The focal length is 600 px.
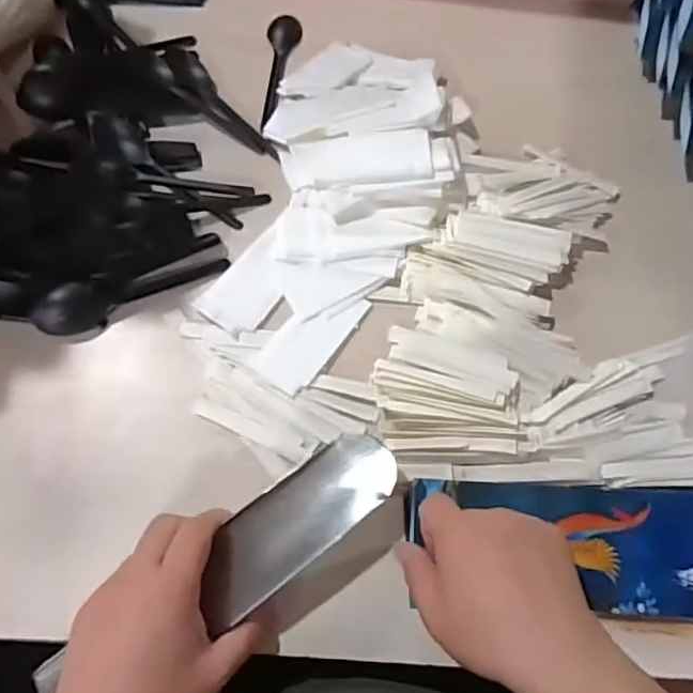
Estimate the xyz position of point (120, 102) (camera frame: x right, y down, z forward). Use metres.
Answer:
(-0.198, -0.216, 0.527)

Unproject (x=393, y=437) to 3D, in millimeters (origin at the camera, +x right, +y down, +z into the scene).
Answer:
(34, 65, 438)

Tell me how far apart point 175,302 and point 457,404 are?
0.23 m

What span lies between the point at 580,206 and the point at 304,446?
11.93 inches

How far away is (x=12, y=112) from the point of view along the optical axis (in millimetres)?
528

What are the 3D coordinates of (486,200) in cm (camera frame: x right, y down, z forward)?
(11.6, -12.1, 48.6)

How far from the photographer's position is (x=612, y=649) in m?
0.32

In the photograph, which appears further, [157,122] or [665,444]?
[157,122]

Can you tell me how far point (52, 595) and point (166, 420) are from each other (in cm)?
13.1

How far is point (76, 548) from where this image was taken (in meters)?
0.42

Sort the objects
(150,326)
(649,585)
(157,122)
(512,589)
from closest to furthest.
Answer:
1. (512,589)
2. (649,585)
3. (150,326)
4. (157,122)

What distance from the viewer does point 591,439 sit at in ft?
1.40

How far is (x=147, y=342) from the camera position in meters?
0.46

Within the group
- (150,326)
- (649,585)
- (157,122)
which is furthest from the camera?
(157,122)

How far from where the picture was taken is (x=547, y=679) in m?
0.32

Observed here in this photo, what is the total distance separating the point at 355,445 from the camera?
403 millimetres

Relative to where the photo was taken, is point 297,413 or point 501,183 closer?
point 297,413

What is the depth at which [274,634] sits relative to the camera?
1.305 feet

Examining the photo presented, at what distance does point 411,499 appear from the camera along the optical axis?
0.42 metres

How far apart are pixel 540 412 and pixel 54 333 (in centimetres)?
36.3

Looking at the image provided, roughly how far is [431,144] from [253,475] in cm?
29.1

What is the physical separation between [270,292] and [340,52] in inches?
9.88

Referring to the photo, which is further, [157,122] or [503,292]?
[157,122]
